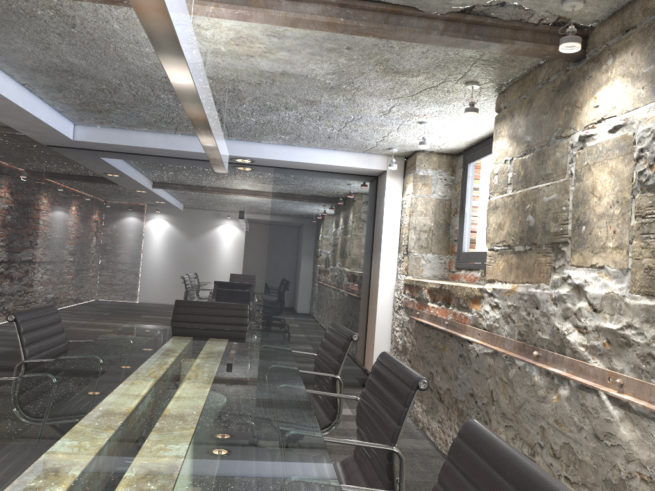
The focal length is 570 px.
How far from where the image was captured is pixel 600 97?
7.03ft

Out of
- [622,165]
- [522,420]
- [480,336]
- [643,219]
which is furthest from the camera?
[480,336]

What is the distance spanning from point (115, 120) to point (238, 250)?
156 cm

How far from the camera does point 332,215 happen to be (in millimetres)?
5387

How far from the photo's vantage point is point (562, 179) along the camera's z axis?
2370 mm

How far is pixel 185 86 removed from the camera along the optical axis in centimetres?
168

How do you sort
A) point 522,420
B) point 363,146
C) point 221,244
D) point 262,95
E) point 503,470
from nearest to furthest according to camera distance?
point 503,470
point 522,420
point 262,95
point 363,146
point 221,244

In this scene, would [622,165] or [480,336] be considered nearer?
[622,165]

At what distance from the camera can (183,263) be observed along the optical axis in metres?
5.23

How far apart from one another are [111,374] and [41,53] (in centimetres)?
202

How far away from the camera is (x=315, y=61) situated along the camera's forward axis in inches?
113

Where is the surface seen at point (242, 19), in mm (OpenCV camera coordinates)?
(-330, -880, 2208)

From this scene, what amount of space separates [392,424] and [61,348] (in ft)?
6.03

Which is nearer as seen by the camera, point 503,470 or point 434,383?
point 503,470

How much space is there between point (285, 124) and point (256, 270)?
1603 mm

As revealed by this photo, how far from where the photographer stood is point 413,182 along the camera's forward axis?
4.78 metres

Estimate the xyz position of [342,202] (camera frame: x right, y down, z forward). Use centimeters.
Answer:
(14, -41, 540)

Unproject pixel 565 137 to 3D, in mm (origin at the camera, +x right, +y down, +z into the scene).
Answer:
(1006, -455, 2395)

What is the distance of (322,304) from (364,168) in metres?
1.34

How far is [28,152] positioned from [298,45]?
3527mm

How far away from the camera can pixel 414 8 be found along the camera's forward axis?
7.30 feet

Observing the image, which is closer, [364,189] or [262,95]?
[262,95]

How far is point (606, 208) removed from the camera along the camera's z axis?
205 centimetres
